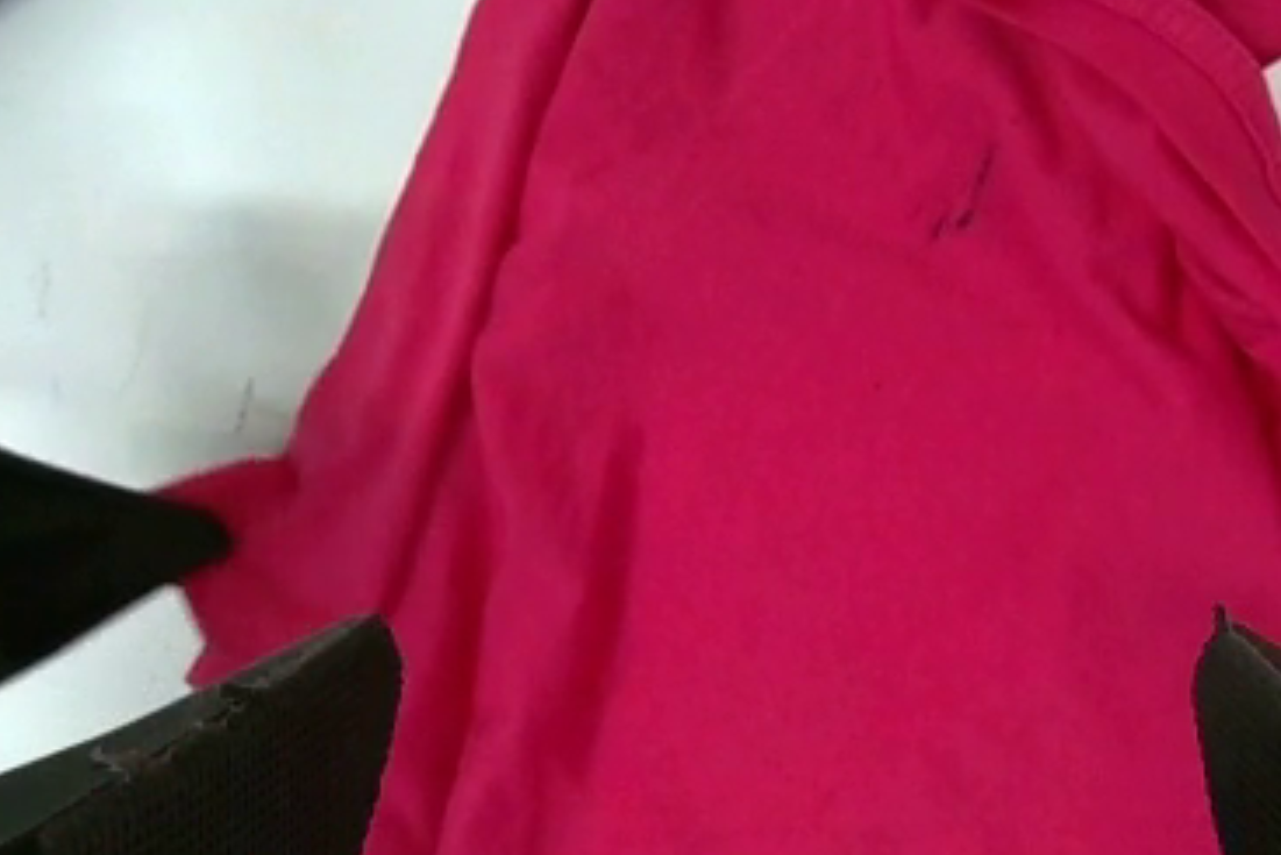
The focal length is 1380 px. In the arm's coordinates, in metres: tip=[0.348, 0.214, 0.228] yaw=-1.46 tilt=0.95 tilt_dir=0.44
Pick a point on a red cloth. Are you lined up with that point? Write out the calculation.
Red cloth: pixel (863, 333)
Going straight down, the gripper lands at: (1163, 563)
Gap right in the image ≈ -0.082 m
Gap up in the image ≈ 0.059 m
Image right, in the arm's axes = (cos(yaw), sin(yaw)) = (cos(-1.46), sin(-1.46)) = (0.111, -0.994)
Image up, in the arm's axes = (-sin(yaw), cos(yaw)) = (0.994, 0.111)
Move = gap right × image right + gap up × image up = -0.082 × (0.111, -0.994) + 0.059 × (0.994, 0.111) = (0.050, 0.088) m
Goal = tip + move = (0.348, 0.214) + (0.050, 0.088) = (0.398, 0.302) m
Length of the move = √(0.050² + 0.088²) = 0.101 m
Lined up (within 0.02 m)? 0.101 ≥ 0.02, so no
